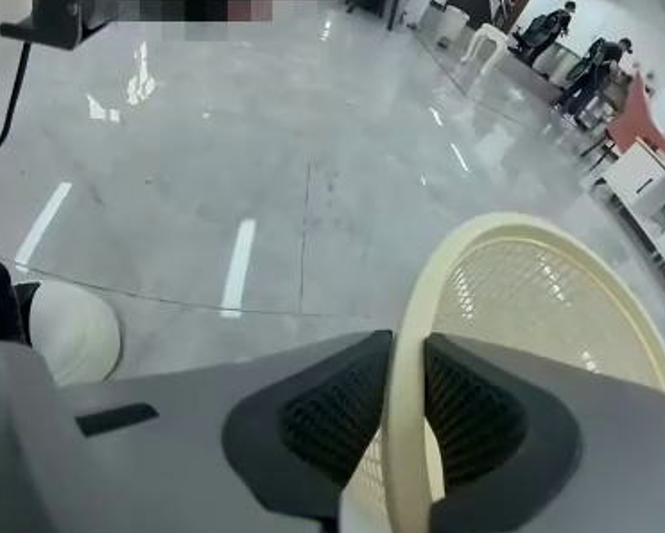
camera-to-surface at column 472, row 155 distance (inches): 30.4
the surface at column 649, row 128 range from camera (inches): 36.1
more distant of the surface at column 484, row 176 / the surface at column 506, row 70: surface at column 506, row 70
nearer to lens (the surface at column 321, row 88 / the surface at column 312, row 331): surface at column 312, row 331
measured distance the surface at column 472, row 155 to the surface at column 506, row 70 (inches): 139.6
